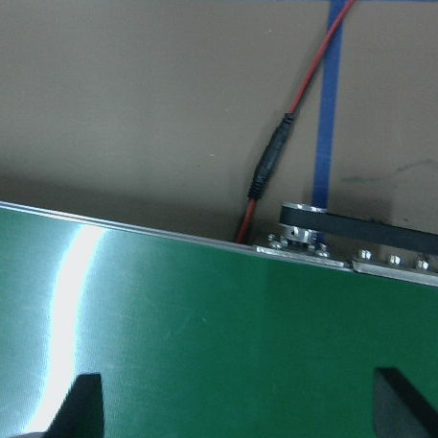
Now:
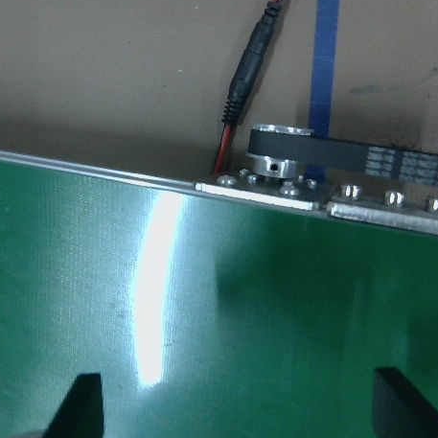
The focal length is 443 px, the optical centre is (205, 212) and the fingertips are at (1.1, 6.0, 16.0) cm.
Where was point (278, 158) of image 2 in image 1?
[303, 228]
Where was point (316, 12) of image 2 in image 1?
[318, 123]
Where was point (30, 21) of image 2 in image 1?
[77, 105]
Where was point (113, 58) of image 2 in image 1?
[154, 141]
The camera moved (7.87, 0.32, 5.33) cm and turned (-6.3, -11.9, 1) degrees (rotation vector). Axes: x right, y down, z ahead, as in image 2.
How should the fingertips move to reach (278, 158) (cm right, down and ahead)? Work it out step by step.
Same point in image 1: (303, 228)
Lens distortion: small
Corrected for the turn = (303, 228) rotated by (6.3, 11.9, -1) degrees = (406, 176)
Shift in x = 406 - 278 = 128 px
Pixels from centre = 406 - 205 = 201 px
Depth = (focal length * move right - pixels from centre * move ahead) / shift = (443 * 7.87 - 201 * 5.33) / 128 = (3486.41 - 1071.33) / 128 = 2415.08 / 128 = 18.9 cm
Right of the camera = (x - centre x) * depth / focal length = (278 - 205) * 18.9 / 443 = 3.1 cm
Down from the camera = (y - centre y) * depth / focal length = (158 - 212) * 18.9 / 443 = -2.3 cm
Offset = (right, down, depth) - fingertips = (3.1, -2.3, 18.9) - (1.1, 6.0, 16.0) = (2.0, -8.3, 2.9) cm
Between the fingers? no
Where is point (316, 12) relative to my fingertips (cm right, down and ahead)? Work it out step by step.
Same point in image 1: (318, 123)
Lens distortion: small
Corrected for the turn = (318, 123) rotated by (6.3, 11.9, -1) degrees = (426, 58)
Shift in x = 426 - 316 = 110 px
Pixels from centre = 426 - 205 = 221 px
Depth = (focal length * move right - pixels from centre * move ahead) / shift = (443 * 7.87 - 221 * 5.33) / 110 = (3486.41 - 1177.93) / 110 = 2308.48 / 110 = 21.0 cm
Right of the camera = (x - centre x) * depth / focal length = (316 - 205) * 21.0 / 443 = 5.3 cm
Down from the camera = (y - centre y) * depth / focal length = (12 - 212) * 21.0 / 443 = -9.5 cm
Offset = (right, down, depth) - fingertips = (5.3, -9.5, 21.0) - (1.1, 6.0, 16.0) = (4.2, -15.5, 5.0) cm
Between the fingers? no
